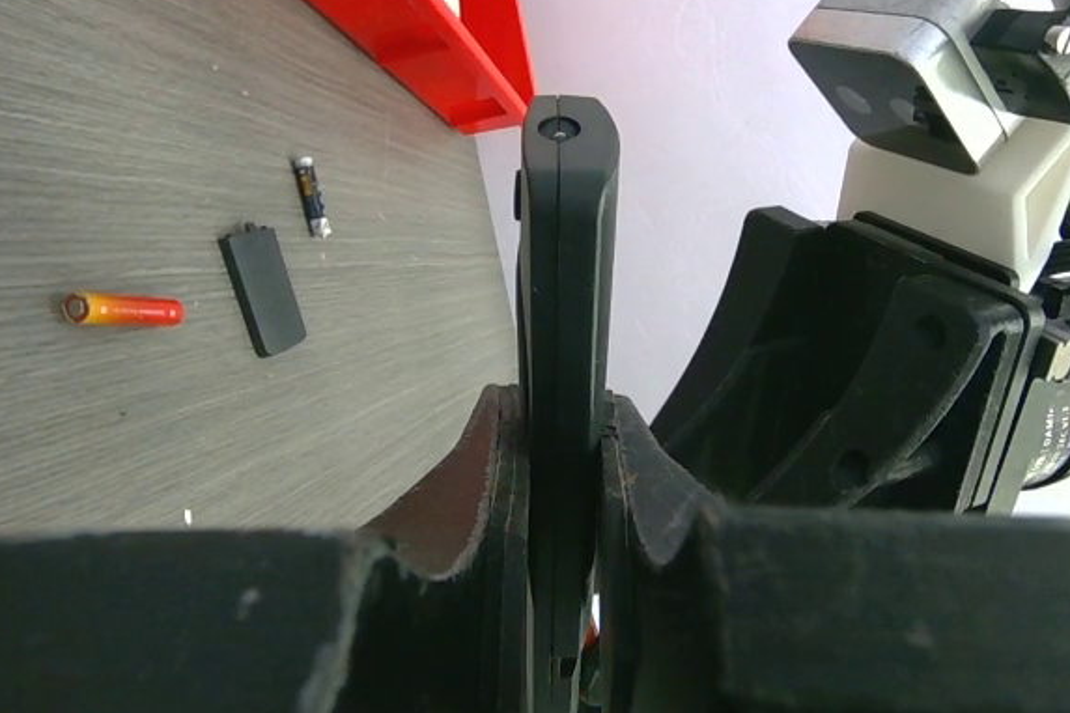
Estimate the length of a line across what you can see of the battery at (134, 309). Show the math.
Physical span ≈ 4.1 cm
Endpoints: (62, 307), (183, 312)
Span in the image = sqrt((183 - 62)^2 + (312 - 307)^2) = 121 px
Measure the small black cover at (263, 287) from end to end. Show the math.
Physical span ≈ 5.7 cm
Endpoints: (244, 228), (284, 349)
Span in the image = sqrt((284 - 244)^2 + (349 - 228)^2) = 127 px
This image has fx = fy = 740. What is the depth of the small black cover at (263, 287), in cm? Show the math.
Distance from the camera = focal length * physical span / span in the image = 740 * 5.7 / 127 = 33.2 cm
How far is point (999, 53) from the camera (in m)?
0.138
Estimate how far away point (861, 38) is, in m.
0.151
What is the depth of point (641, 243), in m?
0.781
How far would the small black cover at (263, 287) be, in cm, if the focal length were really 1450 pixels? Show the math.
Distance from the camera = focal length * physical span / span in the image = 1450 * 5.7 / 127 = 65.1 cm
